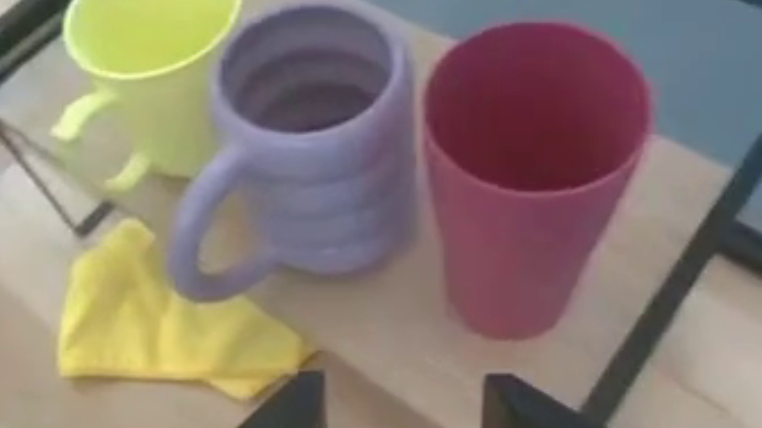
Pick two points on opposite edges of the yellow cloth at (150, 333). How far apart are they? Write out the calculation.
Actual span ≈ 15.0 cm
Edge pixels: (71, 277), (240, 397)
Apparent span = √((240 - 71)² + (397 - 277)²) = 207 px
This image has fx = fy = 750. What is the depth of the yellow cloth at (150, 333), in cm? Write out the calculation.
Depth = focal length · actual span / apparent span = 750 · 15.0 / 207 = 54.3 cm
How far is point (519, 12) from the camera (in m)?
1.786
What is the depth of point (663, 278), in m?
0.342
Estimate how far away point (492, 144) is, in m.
0.293
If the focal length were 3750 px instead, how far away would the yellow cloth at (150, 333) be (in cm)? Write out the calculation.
Depth = focal length · actual span / apparent span = 3750 · 15.0 / 207 = 271.7 cm
